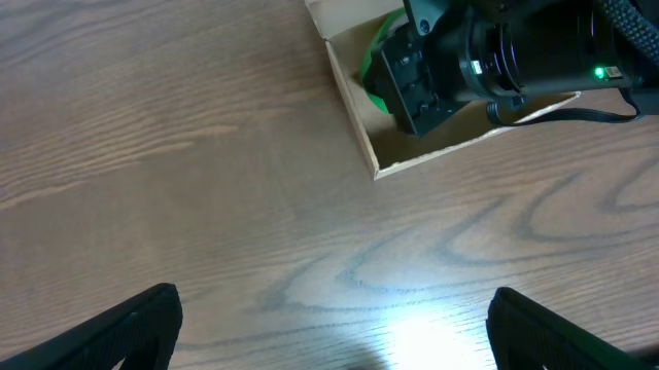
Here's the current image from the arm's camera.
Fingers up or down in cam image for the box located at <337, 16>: up
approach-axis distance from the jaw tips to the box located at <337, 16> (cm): 30.1
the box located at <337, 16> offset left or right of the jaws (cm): 0.6 right
